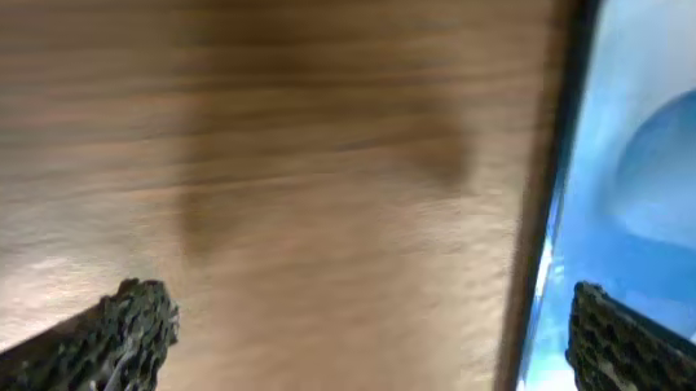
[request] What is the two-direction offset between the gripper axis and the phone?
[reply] right: 8.2 cm and up: 2.1 cm
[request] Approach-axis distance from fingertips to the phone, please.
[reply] 3.0 cm
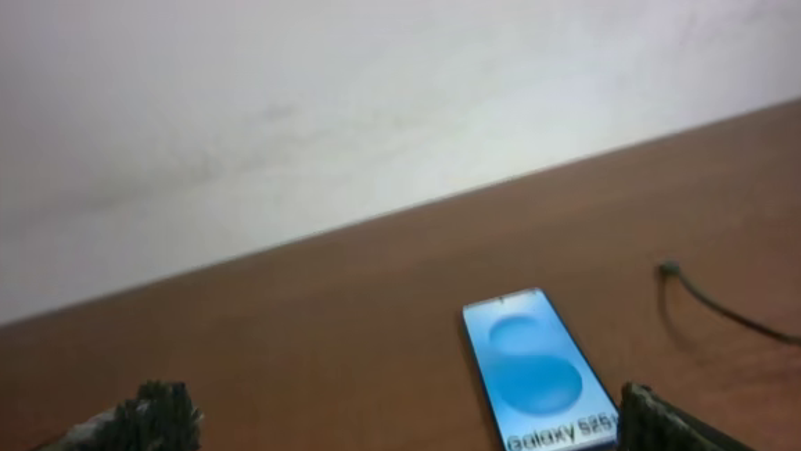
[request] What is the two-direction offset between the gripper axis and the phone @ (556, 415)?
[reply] right: 9.1 cm and down: 14.6 cm
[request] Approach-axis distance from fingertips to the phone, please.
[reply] 13.9 cm
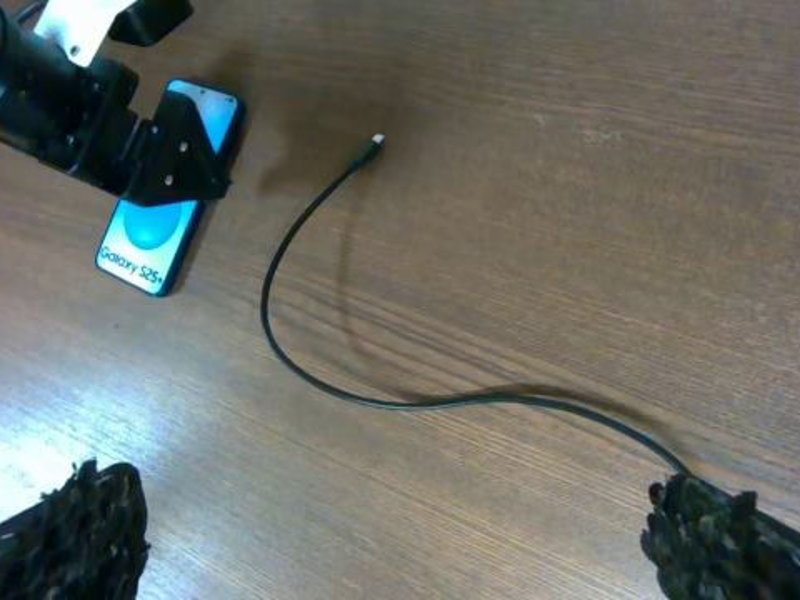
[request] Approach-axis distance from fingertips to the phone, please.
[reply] 30.9 cm
